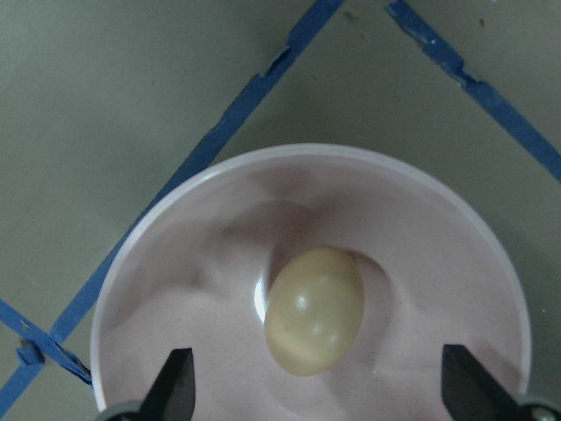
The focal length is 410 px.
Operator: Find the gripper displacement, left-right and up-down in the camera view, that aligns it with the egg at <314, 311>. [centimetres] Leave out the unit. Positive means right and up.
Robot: 0.0, 1.8
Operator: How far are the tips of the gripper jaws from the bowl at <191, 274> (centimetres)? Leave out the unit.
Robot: 6.2
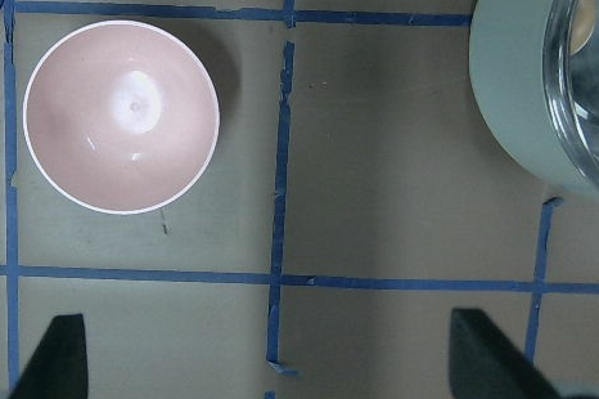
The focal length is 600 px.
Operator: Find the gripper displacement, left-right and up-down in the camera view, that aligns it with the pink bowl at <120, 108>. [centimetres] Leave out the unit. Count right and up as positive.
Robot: -9.7, 2.3
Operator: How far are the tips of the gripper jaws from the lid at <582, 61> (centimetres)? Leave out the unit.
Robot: 42.2
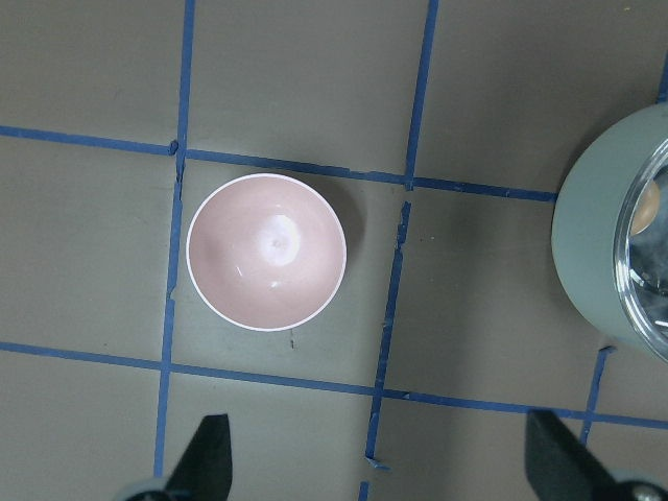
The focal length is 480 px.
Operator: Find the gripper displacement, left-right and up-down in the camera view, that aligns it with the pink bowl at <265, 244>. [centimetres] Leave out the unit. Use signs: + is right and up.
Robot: -8.9, 2.6
